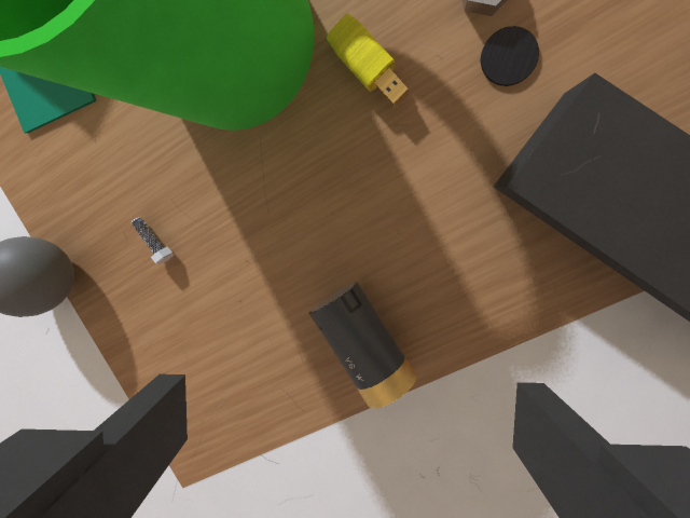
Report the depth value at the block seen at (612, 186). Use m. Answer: 0.140 m, roughly.
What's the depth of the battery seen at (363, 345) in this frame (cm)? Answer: That's 17.2 cm.
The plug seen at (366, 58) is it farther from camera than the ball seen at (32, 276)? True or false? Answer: false
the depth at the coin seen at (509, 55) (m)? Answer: About 0.164 m.
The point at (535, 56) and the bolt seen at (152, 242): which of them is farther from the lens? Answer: It would be the bolt seen at (152, 242).
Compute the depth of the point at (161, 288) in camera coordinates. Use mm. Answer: 214 mm from the camera.
